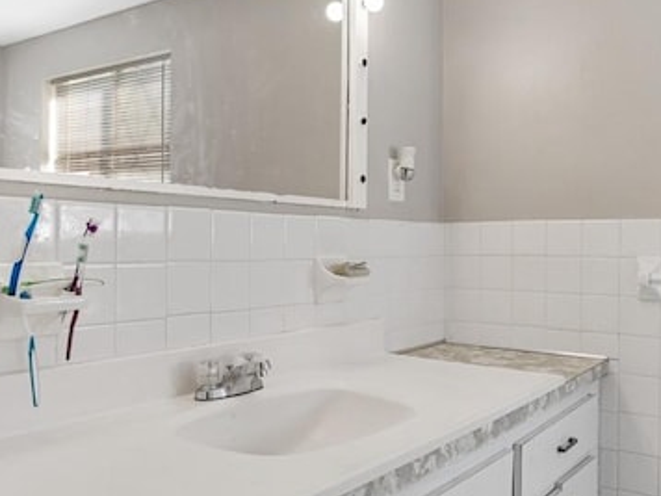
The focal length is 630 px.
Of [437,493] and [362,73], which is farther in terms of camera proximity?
[362,73]

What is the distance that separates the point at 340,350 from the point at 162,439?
76 centimetres

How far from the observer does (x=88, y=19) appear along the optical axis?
1.27m

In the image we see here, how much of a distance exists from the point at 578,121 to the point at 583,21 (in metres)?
0.32

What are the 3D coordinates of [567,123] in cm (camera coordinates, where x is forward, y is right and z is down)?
(197, 76, -40)

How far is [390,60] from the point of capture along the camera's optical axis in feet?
6.63

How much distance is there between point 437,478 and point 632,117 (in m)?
1.32

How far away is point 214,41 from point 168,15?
0.40 ft

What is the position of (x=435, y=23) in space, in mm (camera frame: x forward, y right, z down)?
(2244, 381, -806)

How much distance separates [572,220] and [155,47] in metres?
1.32

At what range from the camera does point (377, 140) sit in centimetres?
197

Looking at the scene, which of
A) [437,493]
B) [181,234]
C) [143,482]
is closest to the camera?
[143,482]

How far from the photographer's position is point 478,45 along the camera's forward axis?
7.17 ft

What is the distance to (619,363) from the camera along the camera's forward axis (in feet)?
6.09

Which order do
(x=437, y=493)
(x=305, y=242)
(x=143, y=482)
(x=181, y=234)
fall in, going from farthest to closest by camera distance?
(x=305, y=242) → (x=181, y=234) → (x=437, y=493) → (x=143, y=482)

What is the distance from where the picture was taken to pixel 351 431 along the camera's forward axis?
4.56 feet

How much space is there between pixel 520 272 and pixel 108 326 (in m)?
1.34

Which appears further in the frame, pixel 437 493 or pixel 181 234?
pixel 181 234

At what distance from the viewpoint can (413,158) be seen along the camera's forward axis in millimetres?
2008

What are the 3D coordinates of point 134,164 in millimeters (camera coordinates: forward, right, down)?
(1325, -395, -170)

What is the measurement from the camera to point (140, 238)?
1.31 meters

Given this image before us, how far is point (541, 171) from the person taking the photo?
203 cm

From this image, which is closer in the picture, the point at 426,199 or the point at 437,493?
the point at 437,493
